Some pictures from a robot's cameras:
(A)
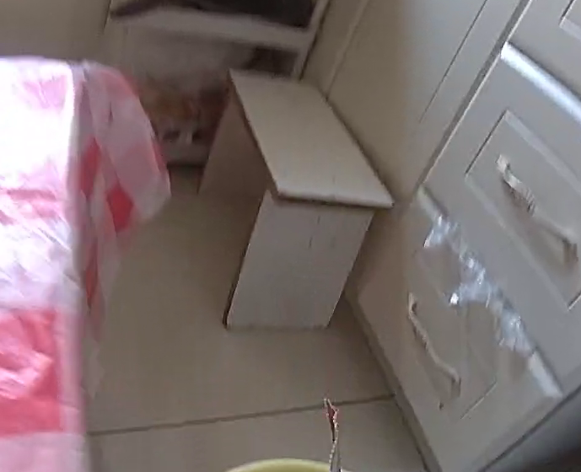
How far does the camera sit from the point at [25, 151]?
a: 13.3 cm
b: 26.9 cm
b
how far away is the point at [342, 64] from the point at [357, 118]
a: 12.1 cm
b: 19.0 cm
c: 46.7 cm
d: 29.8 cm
a
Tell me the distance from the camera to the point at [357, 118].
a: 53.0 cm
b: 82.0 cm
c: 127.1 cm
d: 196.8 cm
b
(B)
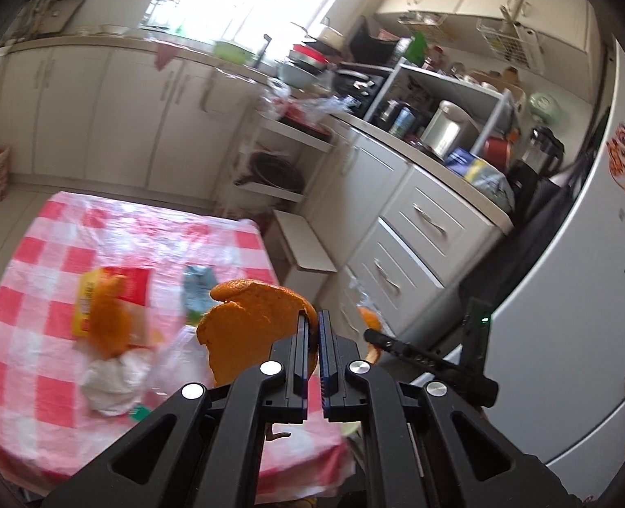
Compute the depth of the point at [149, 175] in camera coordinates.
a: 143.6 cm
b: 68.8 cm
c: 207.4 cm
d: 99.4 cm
d
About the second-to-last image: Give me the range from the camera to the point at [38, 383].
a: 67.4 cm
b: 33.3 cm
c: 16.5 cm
c
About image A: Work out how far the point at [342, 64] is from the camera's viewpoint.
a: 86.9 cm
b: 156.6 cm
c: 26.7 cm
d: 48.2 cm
a
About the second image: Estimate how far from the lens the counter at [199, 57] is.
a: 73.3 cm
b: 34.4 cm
a
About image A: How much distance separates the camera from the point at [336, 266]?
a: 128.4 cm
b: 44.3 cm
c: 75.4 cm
c
